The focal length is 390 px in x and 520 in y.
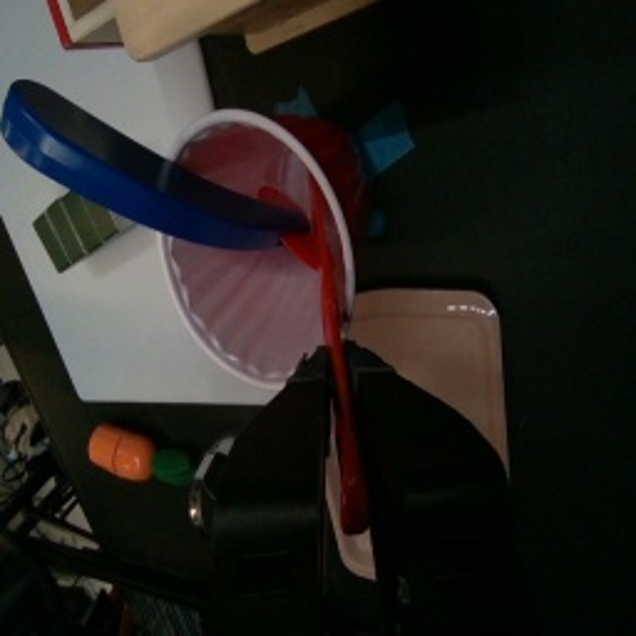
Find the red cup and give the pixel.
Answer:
[237, 286]

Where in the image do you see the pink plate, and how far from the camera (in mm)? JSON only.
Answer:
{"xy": [448, 376], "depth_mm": 271}

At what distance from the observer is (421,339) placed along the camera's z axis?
10.72 inches

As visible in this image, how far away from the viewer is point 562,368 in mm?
245

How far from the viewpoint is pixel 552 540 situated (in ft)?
0.96

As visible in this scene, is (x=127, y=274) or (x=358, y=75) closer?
(x=358, y=75)

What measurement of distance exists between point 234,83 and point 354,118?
8.3 centimetres

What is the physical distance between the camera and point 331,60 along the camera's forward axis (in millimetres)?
229

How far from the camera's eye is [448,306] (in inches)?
10.04

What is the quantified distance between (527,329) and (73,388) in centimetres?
46.0

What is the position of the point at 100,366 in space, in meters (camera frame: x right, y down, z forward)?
(-0.233, 0.038, 0.409)

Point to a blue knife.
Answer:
(113, 157)

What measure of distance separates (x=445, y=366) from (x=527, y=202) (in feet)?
0.31

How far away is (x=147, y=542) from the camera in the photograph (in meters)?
0.50

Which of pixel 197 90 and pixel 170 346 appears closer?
pixel 197 90

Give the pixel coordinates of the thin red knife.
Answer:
(339, 436)

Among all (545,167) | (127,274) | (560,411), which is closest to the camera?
(545,167)

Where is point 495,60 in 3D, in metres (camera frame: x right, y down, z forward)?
(0.092, -0.101, 0.202)

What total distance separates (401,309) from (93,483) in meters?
0.45

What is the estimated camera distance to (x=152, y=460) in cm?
40.0

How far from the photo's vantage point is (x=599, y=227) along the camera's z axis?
21.1cm
